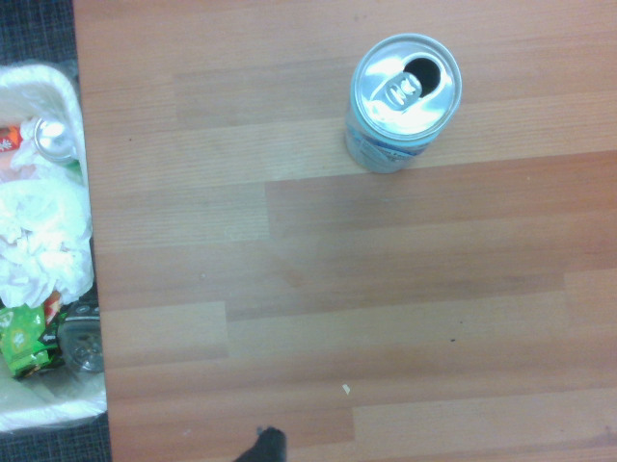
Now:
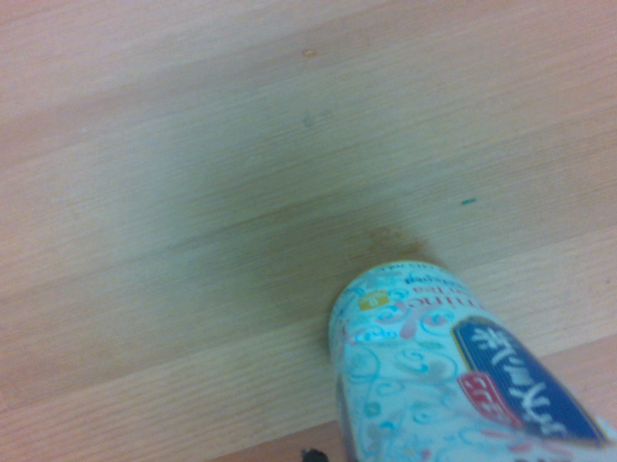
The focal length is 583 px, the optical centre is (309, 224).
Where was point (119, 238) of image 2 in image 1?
[256, 55]
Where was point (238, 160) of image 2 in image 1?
[318, 31]
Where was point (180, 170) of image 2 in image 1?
[291, 30]
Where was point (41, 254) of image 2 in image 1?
[221, 55]
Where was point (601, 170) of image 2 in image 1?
[488, 73]
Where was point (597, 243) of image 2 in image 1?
[482, 109]
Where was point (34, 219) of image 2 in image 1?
[222, 38]
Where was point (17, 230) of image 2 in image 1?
[214, 41]
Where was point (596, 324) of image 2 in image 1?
[477, 152]
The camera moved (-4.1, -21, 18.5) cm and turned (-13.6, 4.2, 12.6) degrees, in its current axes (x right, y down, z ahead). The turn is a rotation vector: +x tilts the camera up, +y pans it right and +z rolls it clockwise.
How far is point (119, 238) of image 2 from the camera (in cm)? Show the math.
Match in image 1: (256, 55)
Lens distortion: small
With the camera's turn undone = (256, 55) rotated by (13.6, -4.2, -12.6) degrees = (149, -88)
Shift in y = -88 − 238 = -326 px
Pixels from centre = -88 − 224 = -312 px
Depth = (focal length × move down − pixels from centre × move ahead) / shift = (583 × (-21) − (-312) × 18.5) / (-326) = (-12243 − (-5772)) / (-326) = -6471 / (-326) = 19.8 cm
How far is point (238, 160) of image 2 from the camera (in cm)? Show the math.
Match in image 1: (318, 31)
Lens distortion: small
With the camera's turn undone = (318, 31) rotated by (13.6, -4.2, -12.6) degrees = (210, -131)
Shift in y = -131 − 160 = -291 px
Pixels from centre = -131 − 224 = -355 px
Depth = (focal length × move down − pixels from centre × move ahead) / shift = (583 × (-21) − (-355) × 18.5) / (-291) = (-12243 − (-6567.5)) / (-291) = -5675.5 / (-291) = 19.5 cm
